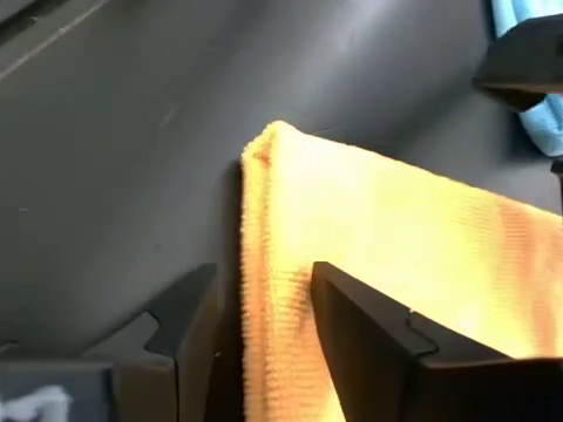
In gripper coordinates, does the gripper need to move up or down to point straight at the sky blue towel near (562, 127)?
up
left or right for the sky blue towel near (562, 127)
right
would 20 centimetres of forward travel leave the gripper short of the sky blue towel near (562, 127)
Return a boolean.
false
